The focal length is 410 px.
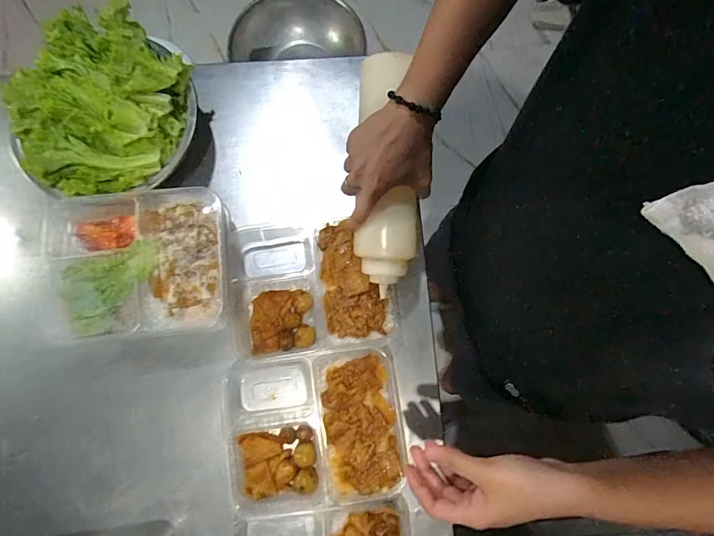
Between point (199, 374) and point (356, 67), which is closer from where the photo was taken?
point (199, 374)

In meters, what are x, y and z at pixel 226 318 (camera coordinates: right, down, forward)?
(-0.162, 0.063, 0.512)

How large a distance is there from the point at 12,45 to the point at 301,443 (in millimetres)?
2010

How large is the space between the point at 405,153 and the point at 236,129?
1.064 feet

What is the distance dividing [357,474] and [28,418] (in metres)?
0.440

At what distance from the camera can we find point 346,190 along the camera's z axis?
0.489 meters

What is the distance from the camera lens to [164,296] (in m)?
0.494

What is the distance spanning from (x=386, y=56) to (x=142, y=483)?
0.592 metres

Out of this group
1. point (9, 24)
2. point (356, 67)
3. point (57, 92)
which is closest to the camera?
point (57, 92)

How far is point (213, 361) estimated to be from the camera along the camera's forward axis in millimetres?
565

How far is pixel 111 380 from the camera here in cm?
55.1

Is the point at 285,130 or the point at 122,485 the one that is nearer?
the point at 122,485

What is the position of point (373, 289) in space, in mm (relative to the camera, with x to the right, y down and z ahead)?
(22, 29, 541)

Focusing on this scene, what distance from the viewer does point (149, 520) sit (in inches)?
20.44

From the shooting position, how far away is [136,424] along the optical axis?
545 millimetres

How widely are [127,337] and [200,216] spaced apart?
167 millimetres

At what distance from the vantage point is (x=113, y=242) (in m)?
0.521

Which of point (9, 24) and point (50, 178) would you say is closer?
point (50, 178)

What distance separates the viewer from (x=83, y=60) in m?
0.532

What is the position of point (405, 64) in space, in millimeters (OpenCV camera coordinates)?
(53, -224, 455)

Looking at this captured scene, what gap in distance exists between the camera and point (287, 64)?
644mm

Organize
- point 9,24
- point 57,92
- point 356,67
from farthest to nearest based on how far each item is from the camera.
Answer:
point 9,24 > point 356,67 > point 57,92

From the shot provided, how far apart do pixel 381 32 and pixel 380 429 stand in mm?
1412
